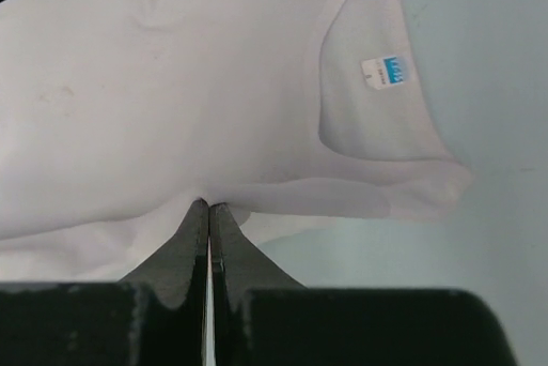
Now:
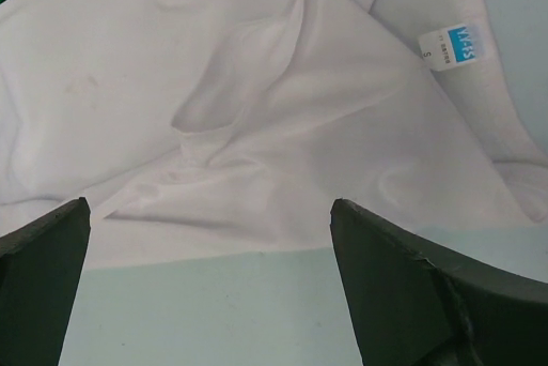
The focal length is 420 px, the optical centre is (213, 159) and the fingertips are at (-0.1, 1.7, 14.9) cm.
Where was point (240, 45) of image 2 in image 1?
[215, 65]
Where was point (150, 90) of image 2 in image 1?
[126, 101]
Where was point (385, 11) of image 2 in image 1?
[335, 41]
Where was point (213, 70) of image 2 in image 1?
[188, 85]
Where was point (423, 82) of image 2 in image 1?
[365, 98]
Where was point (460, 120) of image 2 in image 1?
[391, 127]
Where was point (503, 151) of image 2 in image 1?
[422, 151]
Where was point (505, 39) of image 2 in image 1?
[424, 68]
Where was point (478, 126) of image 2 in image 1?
[404, 133]
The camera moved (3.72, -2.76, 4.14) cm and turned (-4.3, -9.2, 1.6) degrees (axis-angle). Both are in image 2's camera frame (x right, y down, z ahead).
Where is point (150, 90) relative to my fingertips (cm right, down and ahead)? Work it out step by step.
Match in image 1: (126, 101)
Lens distortion: small
Corrected for the turn = (126, 101) rotated by (4.3, 9.2, -1.6) degrees = (192, 71)
Disparity in x = 192 - 150 = 42 px
Pixels from centre = 192 - 213 = -21 px
Depth = (focal length · move right - pixels from centre · move ahead) / disparity = (420 · 3.72 - (-21) · 4.14) / 42 = (1562.4 - (-86.94)) / 42 = 1649.34 / 42 = 39.3 cm
Right of the camera = (x - centre x) · depth / focal length = (150 - 213) · 39.3 / 420 = -5.9 cm
Down from the camera = (y - centre y) · depth / focal length = (90 - 159) · 39.3 / 420 = -6.5 cm
Offset = (right, down, depth) - fingertips = (-5.9, -6.5, 39.3) - (-0.1, 1.7, 14.9) = (-5.8, -8.2, 24.4) cm
Between the fingers? no
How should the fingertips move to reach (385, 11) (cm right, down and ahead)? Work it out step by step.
Match in image 1: (335, 41)
Lens distortion: small
Corrected for the turn = (335, 41) rotated by (4.3, 9.2, -1.6) degrees = (413, -7)
Disparity in x = 413 - 385 = 28 px
Pixels from centre = 413 - 213 = 200 px
Depth = (focal length · move right - pixels from centre · move ahead) / disparity = (420 · 3.72 - 200 · 4.14) / 28 = (1562.4 - 828) / 28 = 734.4 / 28 = 26.2 cm
Right of the camera ≈ 10.8 cm
Down from the camera ≈ -9.3 cm
Offset = (right, down, depth) - fingertips = (10.8, -9.3, 26.2) - (-0.1, 1.7, 14.9) = (10.9, -11.0, 11.3) cm
Between the fingers? no
